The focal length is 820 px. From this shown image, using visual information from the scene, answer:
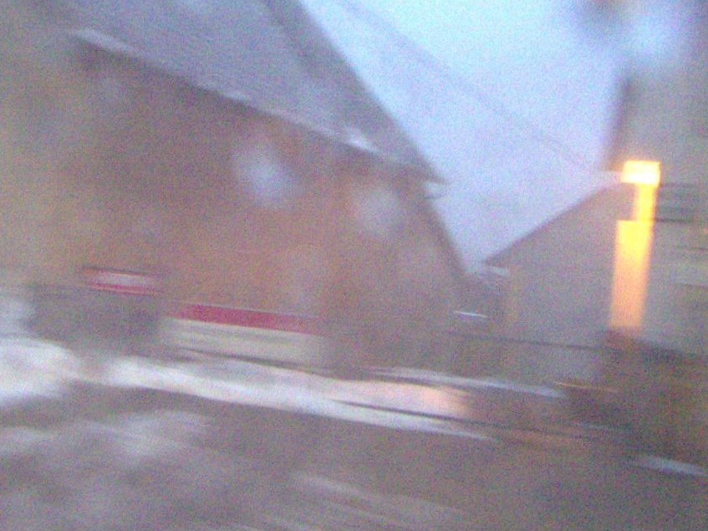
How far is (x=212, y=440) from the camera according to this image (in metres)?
8.97

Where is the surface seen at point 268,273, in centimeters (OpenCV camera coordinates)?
(-96, 9, 918)

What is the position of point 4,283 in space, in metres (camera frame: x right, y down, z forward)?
(-4.69, 0.22, 10.50)

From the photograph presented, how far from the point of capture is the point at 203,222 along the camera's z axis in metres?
9.30

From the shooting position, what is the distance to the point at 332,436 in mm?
8700

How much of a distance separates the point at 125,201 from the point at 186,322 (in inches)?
120

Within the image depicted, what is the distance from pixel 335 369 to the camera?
898cm

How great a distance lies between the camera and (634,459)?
8.50 m

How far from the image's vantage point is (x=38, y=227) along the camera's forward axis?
1028 cm

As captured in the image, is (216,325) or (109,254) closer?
(216,325)

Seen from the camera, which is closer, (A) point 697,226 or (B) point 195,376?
(A) point 697,226

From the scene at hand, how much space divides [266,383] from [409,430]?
5.20 ft

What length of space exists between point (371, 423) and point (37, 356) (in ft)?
12.0

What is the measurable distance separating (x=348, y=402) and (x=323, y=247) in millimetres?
1751

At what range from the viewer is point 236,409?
29.7 ft

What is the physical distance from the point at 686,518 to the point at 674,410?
2287mm

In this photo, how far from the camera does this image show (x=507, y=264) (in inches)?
1080

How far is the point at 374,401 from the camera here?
993 cm

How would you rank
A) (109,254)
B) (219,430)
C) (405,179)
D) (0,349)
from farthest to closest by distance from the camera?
1. (405,179)
2. (109,254)
3. (219,430)
4. (0,349)

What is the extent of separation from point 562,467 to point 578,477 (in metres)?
0.44

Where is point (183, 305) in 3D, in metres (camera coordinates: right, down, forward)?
(-1.95, 0.44, 9.26)

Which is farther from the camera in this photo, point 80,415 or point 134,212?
point 134,212

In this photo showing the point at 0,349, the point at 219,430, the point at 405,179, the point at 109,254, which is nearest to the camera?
the point at 0,349
